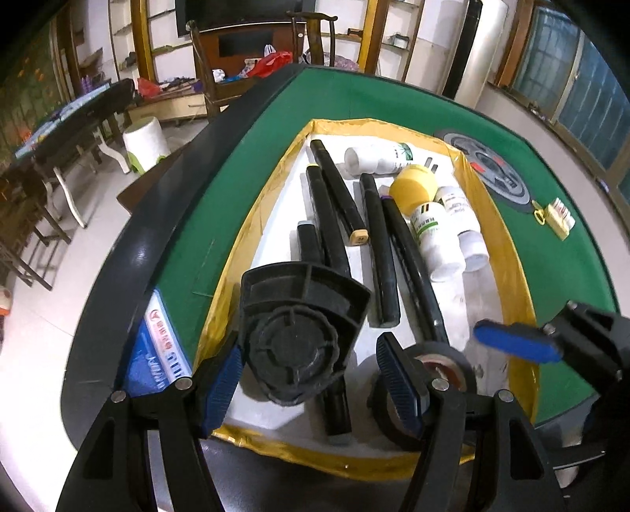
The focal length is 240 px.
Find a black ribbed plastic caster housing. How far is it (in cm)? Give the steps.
Pixel: (299, 335)
Edges: (238, 329), (356, 339)
Span in the image = sqrt((356 - 238)**2 + (339 - 329)**2) = 118 px
Actual span ~ 5.4 cm
Depth = focal length * actual span / span in the image = 240 * 5.4 / 118 = 11.0 cm
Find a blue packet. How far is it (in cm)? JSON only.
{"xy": [158, 351], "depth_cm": 13.0}
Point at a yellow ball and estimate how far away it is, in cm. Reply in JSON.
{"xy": [414, 185], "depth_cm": 17.7}
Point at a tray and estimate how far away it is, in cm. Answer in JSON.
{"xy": [492, 205], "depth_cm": 16.6}
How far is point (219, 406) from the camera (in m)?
0.072
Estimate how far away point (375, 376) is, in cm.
12.9
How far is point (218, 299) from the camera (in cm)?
10.8
